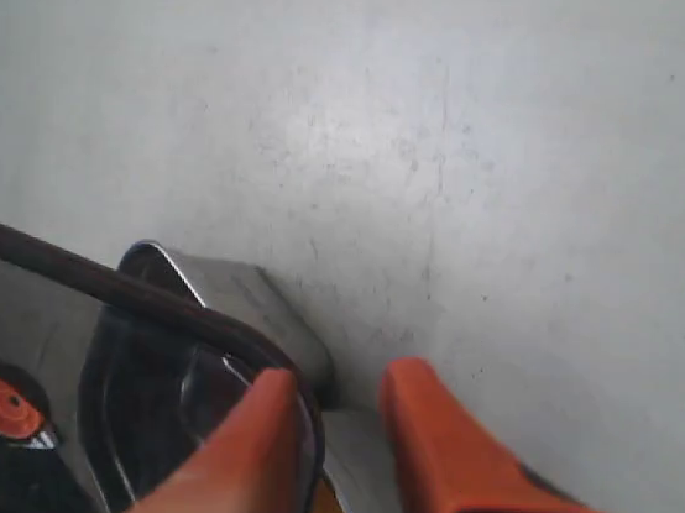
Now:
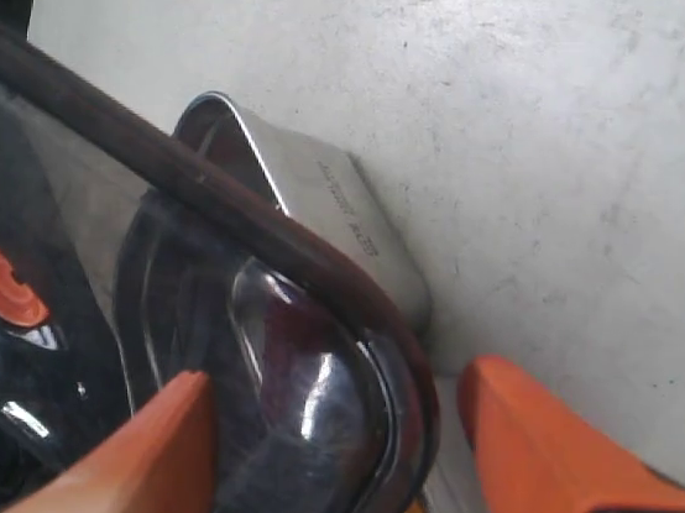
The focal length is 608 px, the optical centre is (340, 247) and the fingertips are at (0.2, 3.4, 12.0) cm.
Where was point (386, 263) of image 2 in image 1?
[292, 339]
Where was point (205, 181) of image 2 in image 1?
[149, 297]
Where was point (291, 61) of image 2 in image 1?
[201, 207]
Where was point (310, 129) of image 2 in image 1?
[223, 254]
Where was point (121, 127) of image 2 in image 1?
[88, 271]
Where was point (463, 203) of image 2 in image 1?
[338, 285]
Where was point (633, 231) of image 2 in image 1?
[439, 281]
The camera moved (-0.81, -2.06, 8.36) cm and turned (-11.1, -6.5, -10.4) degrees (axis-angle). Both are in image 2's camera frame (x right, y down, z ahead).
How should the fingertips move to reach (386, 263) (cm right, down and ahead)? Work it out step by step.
Match in image 1: (292, 339)
Lens distortion: small
Without the rotation = (292, 339) rotated by (11.1, 6.5, 10.4) degrees = (356, 217)
Disparity in y = 217 − 263 = -46 px
Pixels from centre = 217 − 247 = -30 px
Depth = (focal length × move down − pixels from centre × move ahead) ÷ disparity = (608 × (-2.06) − (-30) × 8.36) ÷ (-46) = (-1252.48 − (-250.8)) ÷ (-46) = -1001.68 ÷ (-46) = 21.8 cm
Right of the camera = (x − centre x) × depth ÷ focal length = (386 − 340) × 21.8 ÷ 608 = 1.6 cm
Down from the camera = (y − centre y) × depth ÷ focal length = (263 − 247) × 21.8 ÷ 608 = 0.6 cm
Offset = (right, down, depth) − fingertips = (1.6, 0.6, 21.8) − (0.2, 3.4, 12.0) = (1.4, -2.8, 9.8) cm
Between the fingers? no
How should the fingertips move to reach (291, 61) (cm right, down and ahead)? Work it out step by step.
Match in image 1: (201, 207)
Lens distortion: small
Without the rotation = (201, 207) rotated by (11.1, 6.5, 10.4) degrees = (289, 69)
Disparity in y = 69 − 61 = 8 px, too small to triangulate
Depth ≈ 30.7 cm
Right of the camera = (x − centre x) × depth ÷ focal length = (291 − 340) × 30.7 ÷ 608 = -2.5 cm
Down from the camera = (y − centre y) × depth ÷ focal length = (61 − 247) × 30.7 ÷ 608 = -9.4 cm
Offset = (right, down, depth) − fingertips = (-2.5, -9.4, 30.7) − (0.2, 3.4, 12.0) = (-2.7, -12.8, 18.7) cm
Between the fingers? no
